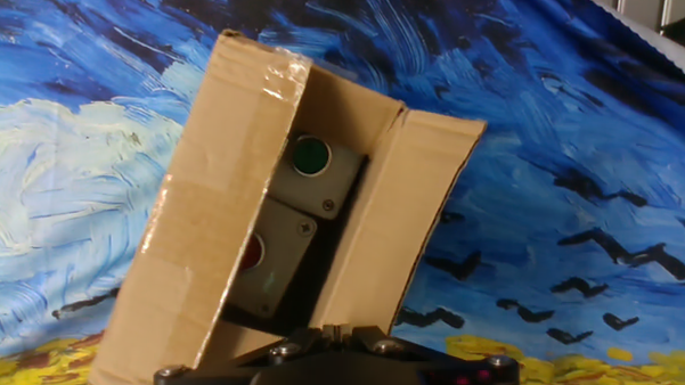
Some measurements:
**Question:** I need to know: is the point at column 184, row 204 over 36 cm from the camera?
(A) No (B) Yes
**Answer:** A

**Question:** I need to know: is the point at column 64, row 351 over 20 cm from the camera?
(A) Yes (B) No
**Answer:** A

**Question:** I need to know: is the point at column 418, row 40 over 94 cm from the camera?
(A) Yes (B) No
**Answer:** B

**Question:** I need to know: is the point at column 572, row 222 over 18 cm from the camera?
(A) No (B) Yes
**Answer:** B

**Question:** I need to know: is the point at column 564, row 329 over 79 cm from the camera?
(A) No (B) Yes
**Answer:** A

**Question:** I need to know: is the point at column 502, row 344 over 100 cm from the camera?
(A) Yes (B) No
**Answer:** B

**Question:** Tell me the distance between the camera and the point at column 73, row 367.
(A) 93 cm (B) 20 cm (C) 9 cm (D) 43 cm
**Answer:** D

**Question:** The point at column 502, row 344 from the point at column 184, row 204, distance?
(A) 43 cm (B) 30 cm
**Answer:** B

